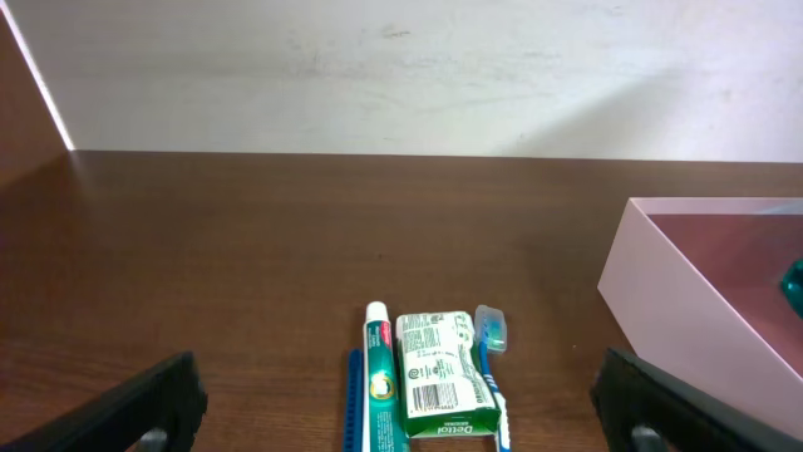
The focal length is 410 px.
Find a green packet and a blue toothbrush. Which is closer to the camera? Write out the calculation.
Green packet: at (449, 408), depth ≈ 23.4 cm
Blue toothbrush: at (489, 318), depth ≈ 32.0 cm
Depths: 23.4 < 32.0
Answer: green packet
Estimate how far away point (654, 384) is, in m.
0.075
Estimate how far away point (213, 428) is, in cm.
25.6
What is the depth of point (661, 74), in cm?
54.6
